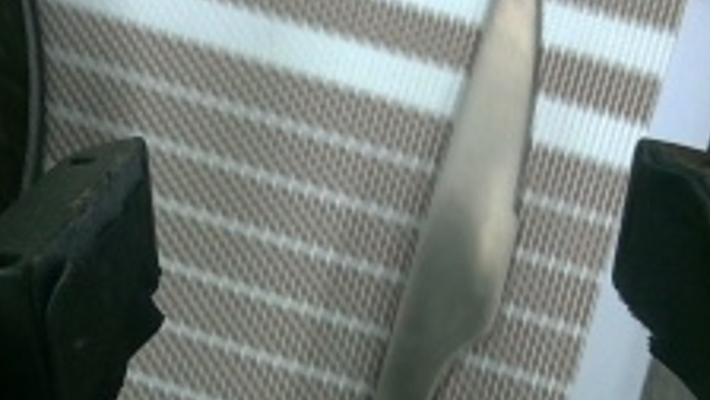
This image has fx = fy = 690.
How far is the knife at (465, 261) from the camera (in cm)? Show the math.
Physical size ≈ 2.0 cm
Edges: (420, 248), (505, 273)
Size in the image = sqrt((505 - 420)^2 + (273 - 248)^2) = 89 px
Distance from the camera = focal length * physical size / size in the image = 690 * 2.0 / 89 = 15.5 cm
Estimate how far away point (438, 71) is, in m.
0.16
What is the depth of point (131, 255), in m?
0.10
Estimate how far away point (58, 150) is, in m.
0.16
